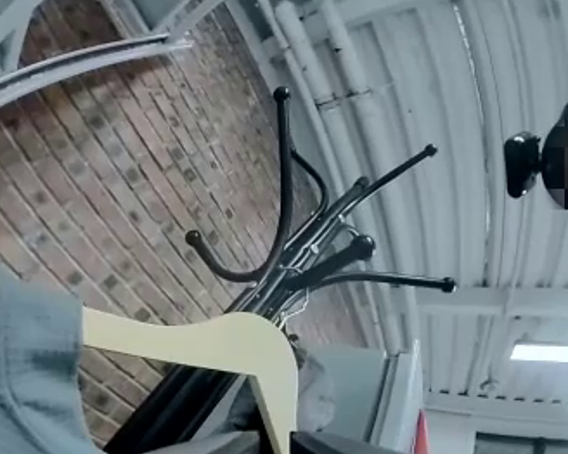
[INFO] measured distance the spot at pixel (x=184, y=136) to the spot at pixel (x=387, y=326) (cm): 188
[INFO] Euclidean distance the spot at pixel (x=362, y=302) to the spot at pixel (x=264, y=78) (cm): 159
[INFO] camera-to-spot at pixel (x=296, y=174) distance (cm): 142
[INFO] viewer distance to the spot at pixel (x=184, y=136) (cm): 85
[INFO] sensor-to-spot at pixel (x=236, y=233) distance (cm): 98
